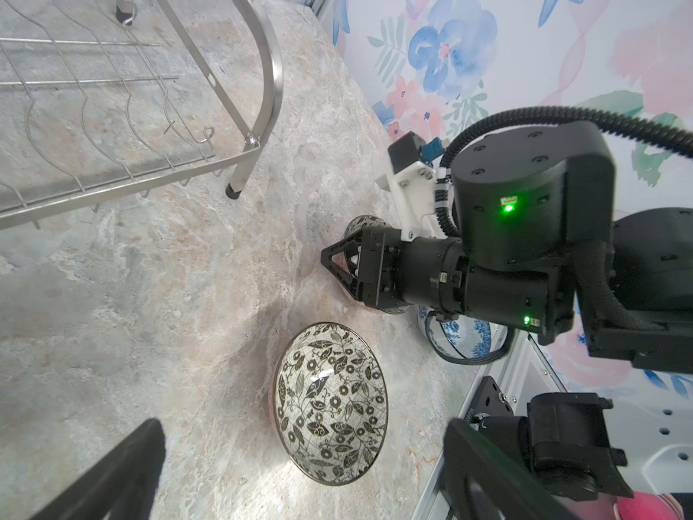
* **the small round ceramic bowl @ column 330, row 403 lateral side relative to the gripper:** right
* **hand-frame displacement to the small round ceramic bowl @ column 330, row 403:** right by 2.4 cm, down by 15.8 cm, forward by 14.1 cm
